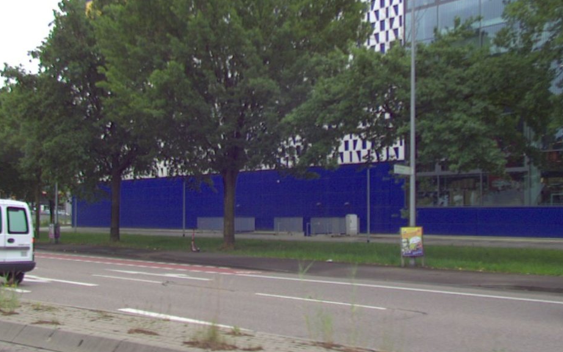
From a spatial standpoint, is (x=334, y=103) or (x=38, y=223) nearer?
(x=38, y=223)

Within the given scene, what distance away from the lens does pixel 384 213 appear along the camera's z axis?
40.5m

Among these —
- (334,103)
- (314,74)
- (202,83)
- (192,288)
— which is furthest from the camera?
(202,83)

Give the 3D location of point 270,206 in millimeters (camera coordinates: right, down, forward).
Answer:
(-901, 2324, 47036)

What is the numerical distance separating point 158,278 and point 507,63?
507 inches

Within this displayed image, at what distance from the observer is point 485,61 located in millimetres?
20703

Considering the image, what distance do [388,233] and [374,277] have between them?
2306 centimetres

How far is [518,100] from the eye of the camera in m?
23.1

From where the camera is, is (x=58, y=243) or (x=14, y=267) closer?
(x=14, y=267)

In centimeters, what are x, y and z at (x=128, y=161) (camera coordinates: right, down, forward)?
(-914, -85, 3585)

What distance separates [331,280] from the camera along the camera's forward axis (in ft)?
54.6

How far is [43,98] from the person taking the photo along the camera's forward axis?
33.4 m

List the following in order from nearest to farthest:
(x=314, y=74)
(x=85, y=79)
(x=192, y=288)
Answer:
(x=192, y=288) → (x=314, y=74) → (x=85, y=79)

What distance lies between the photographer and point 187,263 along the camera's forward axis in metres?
24.0

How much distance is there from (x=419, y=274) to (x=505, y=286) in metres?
3.48

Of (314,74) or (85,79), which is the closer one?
(314,74)

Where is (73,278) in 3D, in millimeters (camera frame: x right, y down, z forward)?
(-5341, 2563, 15205)

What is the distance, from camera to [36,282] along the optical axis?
12.2 m

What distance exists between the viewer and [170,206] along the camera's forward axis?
5485 centimetres

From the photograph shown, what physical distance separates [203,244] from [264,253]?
1004 cm

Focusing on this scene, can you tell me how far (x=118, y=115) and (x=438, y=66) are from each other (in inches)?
685

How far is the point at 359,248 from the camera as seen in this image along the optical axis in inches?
1194

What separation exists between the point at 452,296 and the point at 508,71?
1040cm
